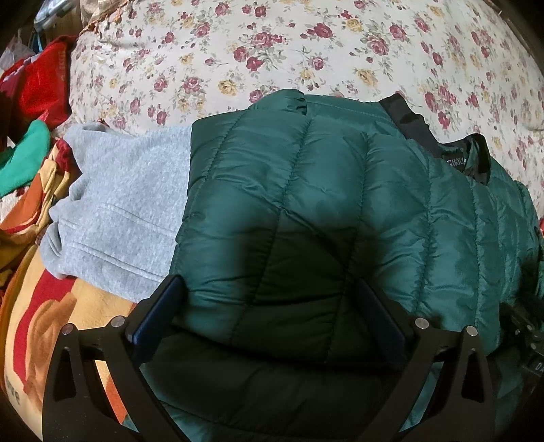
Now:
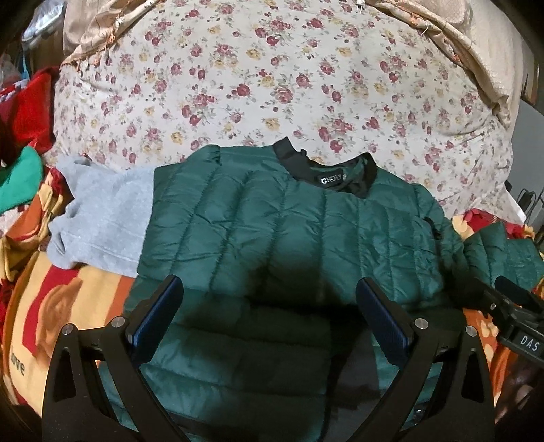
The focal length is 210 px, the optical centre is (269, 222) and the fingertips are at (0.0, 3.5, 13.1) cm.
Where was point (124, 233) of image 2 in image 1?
[138, 228]
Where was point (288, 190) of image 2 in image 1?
[431, 173]
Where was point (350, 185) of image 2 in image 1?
[475, 175]
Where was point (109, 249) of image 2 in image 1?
[114, 255]
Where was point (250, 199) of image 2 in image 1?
[383, 184]
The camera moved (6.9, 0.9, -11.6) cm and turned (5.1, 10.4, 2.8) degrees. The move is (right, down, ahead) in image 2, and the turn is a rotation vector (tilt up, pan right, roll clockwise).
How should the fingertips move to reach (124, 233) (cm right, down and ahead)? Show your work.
Same point in image 1: (138, 228)
Lens distortion: too large to triangulate
Estimated depth ≈ 24.9 cm
Right of the camera ≈ -20.8 cm
Down from the camera ≈ 1.6 cm
From the fingertips = (right, down, depth) − fingertips = (-20.8, 1.6, 24.9) − (0.0, 3.5, 13.1) = (-20.8, -1.9, 11.8) cm
Between the fingers? no
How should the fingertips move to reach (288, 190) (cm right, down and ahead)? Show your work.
Same point in image 1: (431, 173)
Lens distortion: too large to triangulate
Estimated depth ≈ 25.6 cm
Right of the camera = (x − centre x) × depth / focal length = (288 − 269) × 25.6 / 210 = 2.3 cm
Down from the camera = (y − centre y) × depth / focal length = (190 − 222) × 25.6 / 210 = -3.9 cm
From the fingertips = (right, down, depth) − fingertips = (2.3, -3.9, 25.6) − (0.0, 3.5, 13.1) = (2.3, -7.4, 12.5) cm
Between the fingers? no
